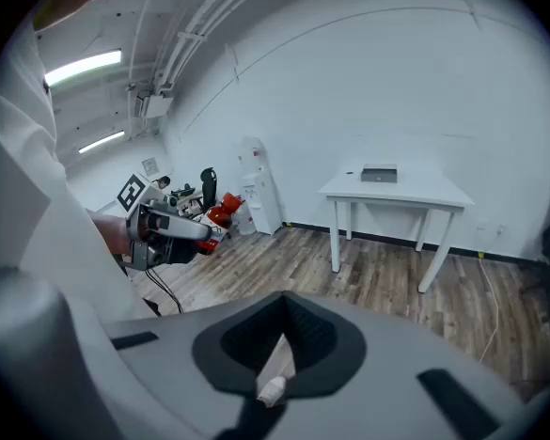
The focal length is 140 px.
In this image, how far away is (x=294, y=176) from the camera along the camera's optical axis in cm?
154.6

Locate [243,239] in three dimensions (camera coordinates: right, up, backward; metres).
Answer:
(-0.460, -0.276, -2.010)

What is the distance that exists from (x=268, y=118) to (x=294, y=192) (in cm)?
88.5

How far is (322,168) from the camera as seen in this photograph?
1.299 meters

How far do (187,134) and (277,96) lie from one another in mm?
2463

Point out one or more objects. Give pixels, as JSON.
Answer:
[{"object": "white table", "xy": [424, 192]}]

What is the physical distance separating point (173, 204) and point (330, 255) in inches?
54.28

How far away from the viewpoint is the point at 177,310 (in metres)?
1.182

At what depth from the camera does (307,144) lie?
1268mm

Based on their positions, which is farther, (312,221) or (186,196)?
(186,196)

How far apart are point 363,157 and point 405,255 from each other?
98.9 centimetres

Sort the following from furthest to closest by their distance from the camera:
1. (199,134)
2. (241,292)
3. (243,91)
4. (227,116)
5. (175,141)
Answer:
(175,141) → (199,134) → (227,116) → (243,91) → (241,292)

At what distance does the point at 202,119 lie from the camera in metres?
2.046

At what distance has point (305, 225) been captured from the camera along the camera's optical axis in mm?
1826

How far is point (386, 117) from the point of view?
29.25 inches

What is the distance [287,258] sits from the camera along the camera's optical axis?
4.840ft

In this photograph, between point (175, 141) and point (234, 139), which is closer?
point (234, 139)

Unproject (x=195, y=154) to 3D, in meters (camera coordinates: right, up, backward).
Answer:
(-1.762, 1.429, -2.766)
